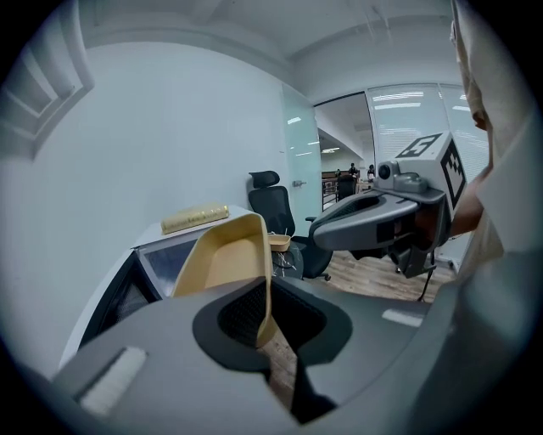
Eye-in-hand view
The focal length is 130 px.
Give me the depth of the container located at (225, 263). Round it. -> about 17 cm
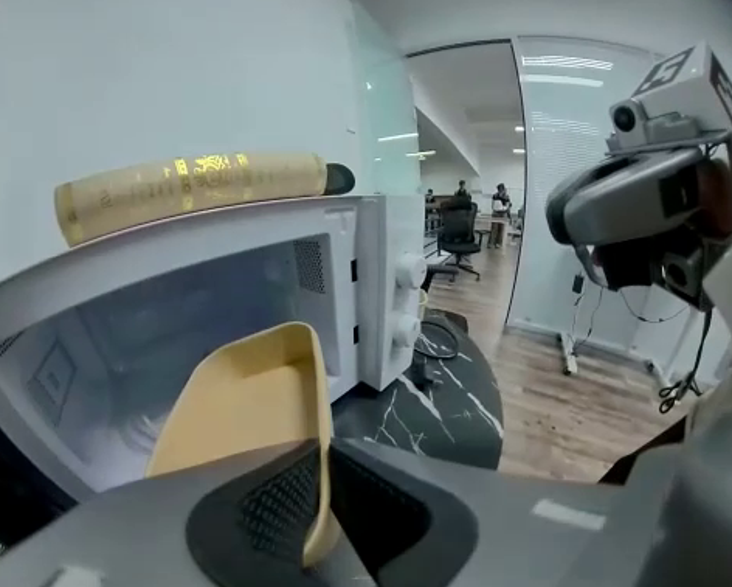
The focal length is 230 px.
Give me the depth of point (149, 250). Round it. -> about 11 cm
